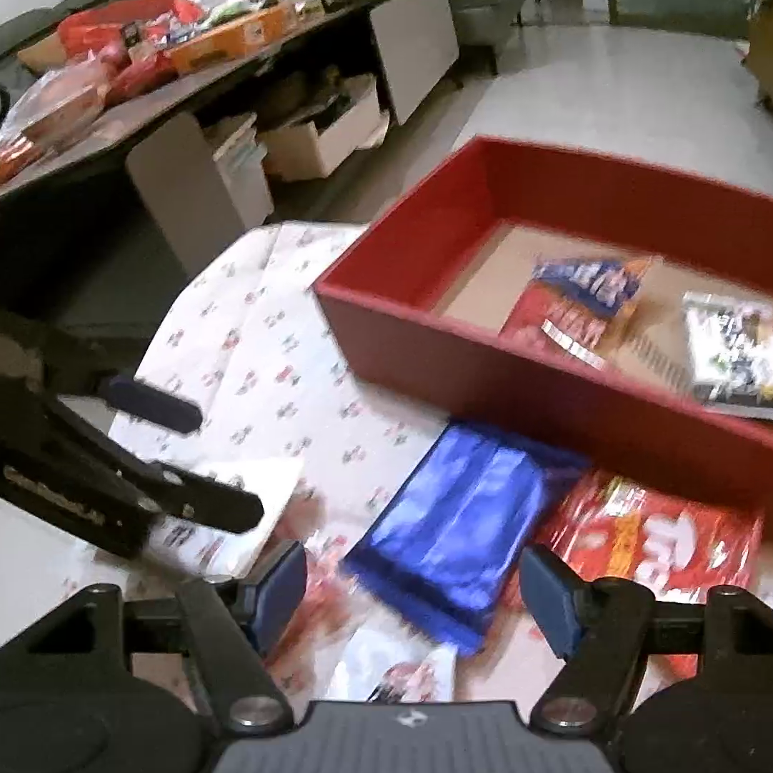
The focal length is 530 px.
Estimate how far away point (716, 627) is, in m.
0.069
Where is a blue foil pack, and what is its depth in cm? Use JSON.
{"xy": [440, 554], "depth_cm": 22.1}
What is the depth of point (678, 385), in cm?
26.0
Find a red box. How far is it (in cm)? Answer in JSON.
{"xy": [765, 257], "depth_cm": 27.0}
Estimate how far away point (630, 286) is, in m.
0.278
